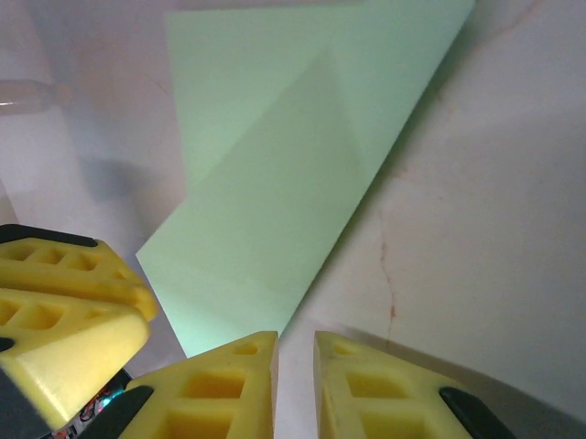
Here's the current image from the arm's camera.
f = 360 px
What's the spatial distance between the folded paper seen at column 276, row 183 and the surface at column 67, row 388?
9.1 cm.
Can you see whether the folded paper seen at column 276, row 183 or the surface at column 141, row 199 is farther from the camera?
The surface at column 141, row 199.
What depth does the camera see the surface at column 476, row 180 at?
6.2 cm.
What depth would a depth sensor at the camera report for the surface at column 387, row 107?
6.9 cm.
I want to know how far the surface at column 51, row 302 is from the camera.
11.7 cm.
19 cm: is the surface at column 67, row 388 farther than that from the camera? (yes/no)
No.
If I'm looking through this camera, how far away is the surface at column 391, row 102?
6.8 cm.
